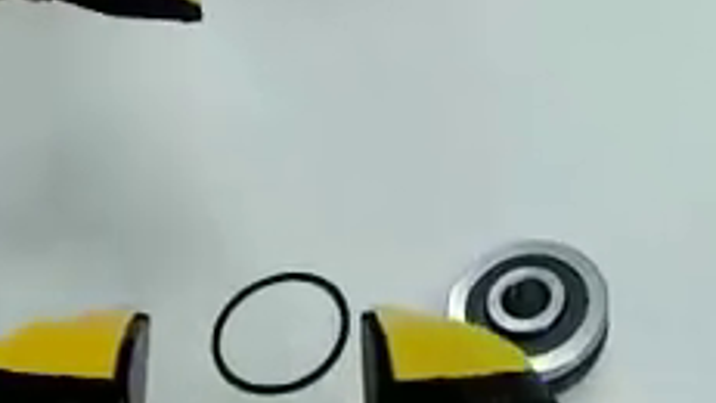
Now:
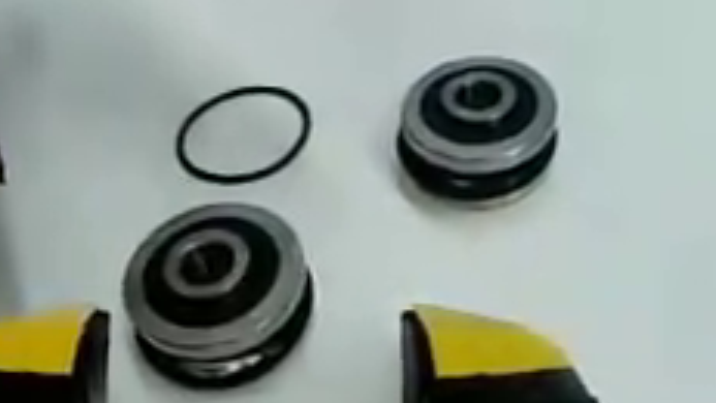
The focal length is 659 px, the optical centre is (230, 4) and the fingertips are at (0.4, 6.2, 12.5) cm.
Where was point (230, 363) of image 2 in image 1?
out of view
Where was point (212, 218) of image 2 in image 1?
out of view
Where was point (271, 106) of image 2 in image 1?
[305, 295]
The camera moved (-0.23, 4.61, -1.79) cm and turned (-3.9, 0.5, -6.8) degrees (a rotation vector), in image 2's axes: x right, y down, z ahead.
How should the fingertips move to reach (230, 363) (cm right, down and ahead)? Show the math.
Match in image 1: out of view, so can't triangulate
Depth by eye ~ 12.4 cm
Right of the camera ~ 0.0 cm
Down from the camera ~ 7.5 cm
From the fingertips = (right, down, depth) - fingertips = (0.0, 7.5, 12.4) - (0.4, 6.2, 12.5) = (-0.4, 1.3, -0.1) cm
If I closed now, would that point be between the fingertips? maybe
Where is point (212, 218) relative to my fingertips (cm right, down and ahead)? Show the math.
Match in image 1: out of view, so can't triangulate
Depth by eye ~ 15.1 cm
Right of the camera ~ -0.4 cm
Down from the camera ~ 5.1 cm
From the fingertips = (right, down, depth) - fingertips = (-0.4, 5.1, 15.1) - (0.4, 6.2, 12.5) = (-0.8, -1.1, 2.6) cm
If I closed now, would that point be between the fingertips? no
